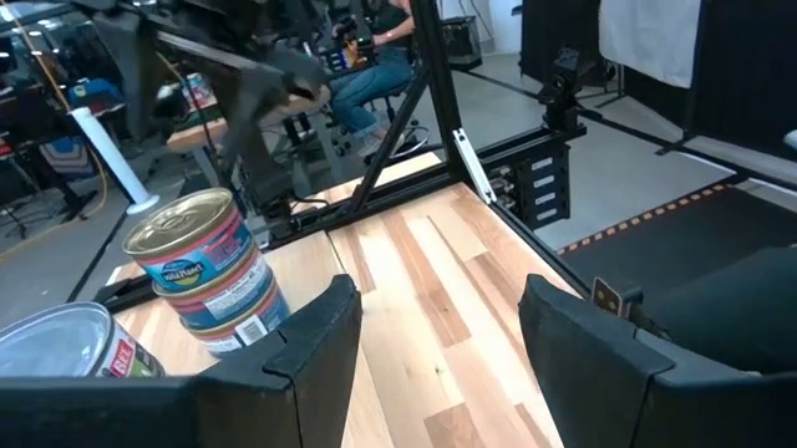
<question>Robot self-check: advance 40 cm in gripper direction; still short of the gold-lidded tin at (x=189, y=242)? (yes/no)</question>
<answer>no</answer>
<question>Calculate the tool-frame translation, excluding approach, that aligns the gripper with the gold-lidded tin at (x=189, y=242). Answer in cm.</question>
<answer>16.2 cm left, then 5.1 cm down</answer>
